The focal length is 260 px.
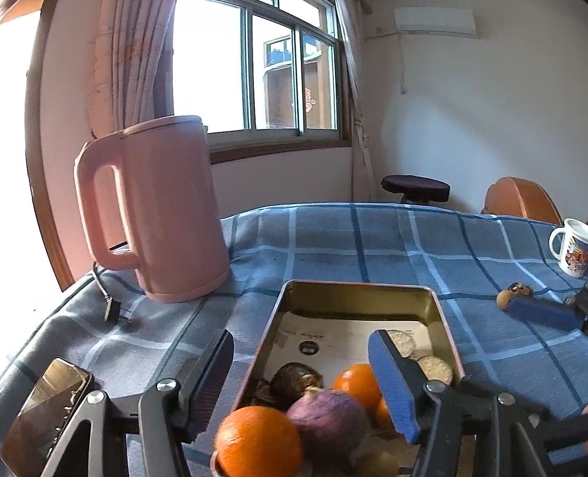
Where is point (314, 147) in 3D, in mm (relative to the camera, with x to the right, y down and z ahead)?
(152, -693, 1889)

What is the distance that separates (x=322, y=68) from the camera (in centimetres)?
200.1

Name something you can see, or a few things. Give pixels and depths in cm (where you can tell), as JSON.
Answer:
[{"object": "dark fruit", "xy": [294, 382], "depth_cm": 16.5}, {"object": "printed mug", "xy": [573, 247]}, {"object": "phone", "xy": [44, 420]}, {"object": "large orange", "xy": [258, 445], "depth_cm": 8.1}, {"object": "yellowish fruit", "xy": [376, 467], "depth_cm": 9.8}, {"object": "gold metal tray", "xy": [355, 298], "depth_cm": 25.4}]

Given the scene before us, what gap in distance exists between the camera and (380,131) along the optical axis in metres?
2.437

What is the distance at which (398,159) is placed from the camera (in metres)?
2.441

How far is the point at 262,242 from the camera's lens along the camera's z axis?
415mm

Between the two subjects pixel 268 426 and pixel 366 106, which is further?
pixel 366 106

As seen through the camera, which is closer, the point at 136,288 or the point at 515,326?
the point at 515,326

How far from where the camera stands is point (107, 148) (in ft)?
0.734

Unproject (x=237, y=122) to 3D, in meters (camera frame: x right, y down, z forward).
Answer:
(-0.327, -0.681, 1.387)

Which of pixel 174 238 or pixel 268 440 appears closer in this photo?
pixel 268 440

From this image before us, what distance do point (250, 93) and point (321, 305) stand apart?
145.4cm

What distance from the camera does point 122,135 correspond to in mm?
230

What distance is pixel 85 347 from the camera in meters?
0.206

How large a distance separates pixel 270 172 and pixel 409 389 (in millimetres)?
1551

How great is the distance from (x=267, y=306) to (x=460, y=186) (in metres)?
2.576

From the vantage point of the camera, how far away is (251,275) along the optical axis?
0.353 metres

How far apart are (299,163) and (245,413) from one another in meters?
1.779
